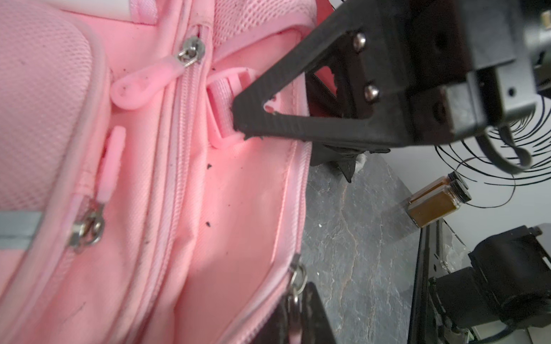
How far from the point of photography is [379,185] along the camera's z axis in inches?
17.73

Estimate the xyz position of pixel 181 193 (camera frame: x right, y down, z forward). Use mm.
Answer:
(-38, 8, 103)

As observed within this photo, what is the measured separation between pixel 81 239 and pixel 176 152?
40 mm

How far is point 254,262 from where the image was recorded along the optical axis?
10.3 centimetres

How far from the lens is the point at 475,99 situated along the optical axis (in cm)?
7.8

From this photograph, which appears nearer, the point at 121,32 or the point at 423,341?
the point at 121,32

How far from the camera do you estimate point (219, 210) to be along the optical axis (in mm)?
112

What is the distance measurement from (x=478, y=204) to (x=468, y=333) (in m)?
0.298

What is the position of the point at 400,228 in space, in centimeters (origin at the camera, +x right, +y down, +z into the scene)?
(21.9, 9.2, 40.4)

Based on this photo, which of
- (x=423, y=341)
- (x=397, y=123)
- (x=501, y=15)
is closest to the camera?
(x=501, y=15)

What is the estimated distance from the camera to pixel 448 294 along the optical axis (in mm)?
310

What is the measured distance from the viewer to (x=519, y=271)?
249 mm

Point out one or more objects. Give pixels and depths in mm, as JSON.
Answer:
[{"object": "pink strap buckle", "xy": [222, 102], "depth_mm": 116}]

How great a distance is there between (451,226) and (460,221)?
0.024 meters

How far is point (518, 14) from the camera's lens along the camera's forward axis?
0.069m

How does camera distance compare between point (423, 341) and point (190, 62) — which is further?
point (423, 341)

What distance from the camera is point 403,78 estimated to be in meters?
0.098

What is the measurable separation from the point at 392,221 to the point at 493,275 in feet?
0.492
